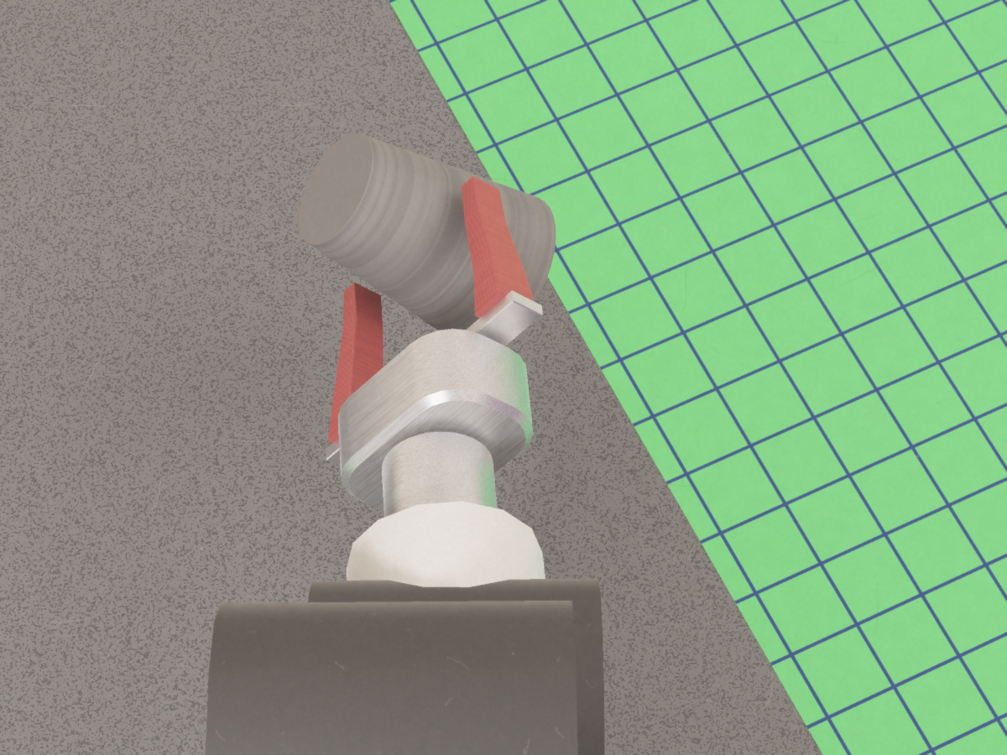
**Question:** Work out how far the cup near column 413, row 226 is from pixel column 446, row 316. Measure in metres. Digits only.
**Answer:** 0.05

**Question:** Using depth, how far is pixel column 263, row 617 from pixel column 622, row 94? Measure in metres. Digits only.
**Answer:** 1.38

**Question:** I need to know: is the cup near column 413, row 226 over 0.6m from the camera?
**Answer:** yep

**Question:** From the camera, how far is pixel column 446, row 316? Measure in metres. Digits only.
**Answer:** 1.26

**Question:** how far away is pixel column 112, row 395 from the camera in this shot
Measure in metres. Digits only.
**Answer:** 1.36

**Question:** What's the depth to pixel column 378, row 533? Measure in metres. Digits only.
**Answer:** 1.12

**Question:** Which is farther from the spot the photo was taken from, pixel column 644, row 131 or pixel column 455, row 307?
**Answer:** pixel column 644, row 131

